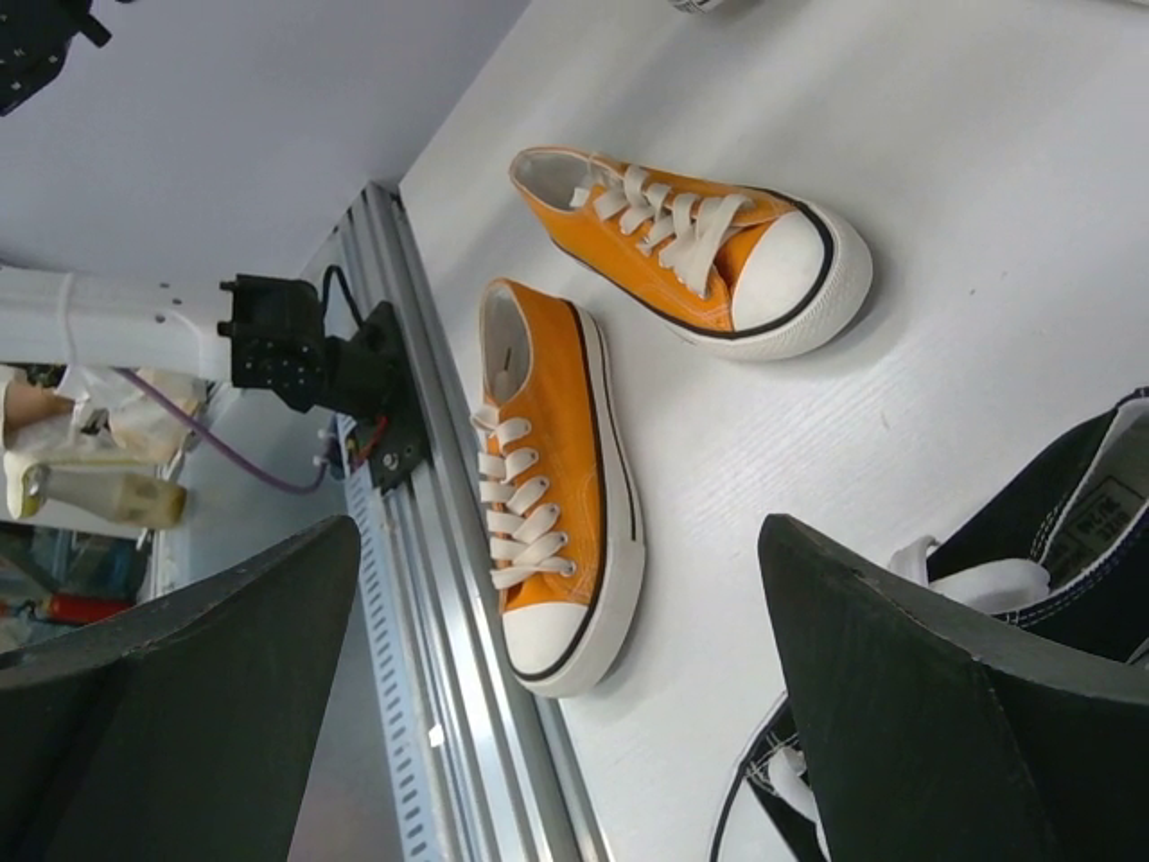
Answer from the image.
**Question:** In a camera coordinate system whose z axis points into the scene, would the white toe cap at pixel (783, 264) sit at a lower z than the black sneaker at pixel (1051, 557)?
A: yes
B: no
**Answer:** B: no

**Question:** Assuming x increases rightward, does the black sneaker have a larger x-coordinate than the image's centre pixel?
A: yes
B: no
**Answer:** A: yes

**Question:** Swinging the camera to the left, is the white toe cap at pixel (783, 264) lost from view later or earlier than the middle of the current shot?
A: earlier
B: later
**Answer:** A: earlier

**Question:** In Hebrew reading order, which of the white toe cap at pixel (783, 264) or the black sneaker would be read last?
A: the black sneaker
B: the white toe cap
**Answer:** B: the white toe cap

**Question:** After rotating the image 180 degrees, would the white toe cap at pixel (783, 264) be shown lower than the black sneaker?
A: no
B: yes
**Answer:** B: yes

